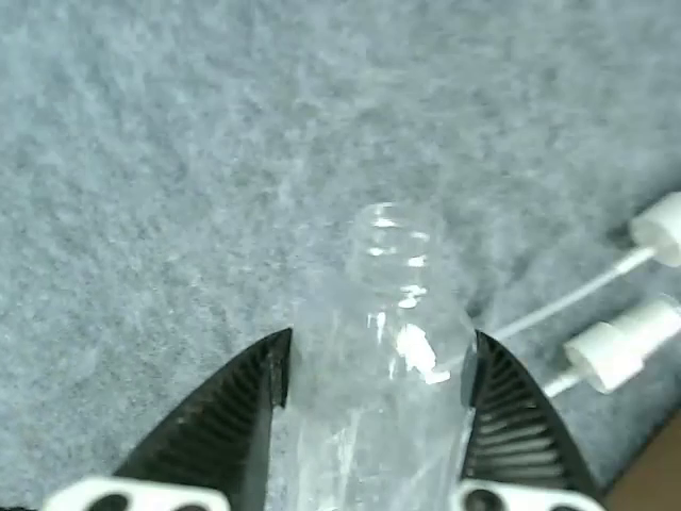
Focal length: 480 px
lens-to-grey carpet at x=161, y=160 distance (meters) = 0.158
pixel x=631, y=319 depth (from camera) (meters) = 0.183
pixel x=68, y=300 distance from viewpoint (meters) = 0.166
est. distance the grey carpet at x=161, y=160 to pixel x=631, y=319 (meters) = 0.180
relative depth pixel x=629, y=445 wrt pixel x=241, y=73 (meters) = 0.056
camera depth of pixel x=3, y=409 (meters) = 0.172
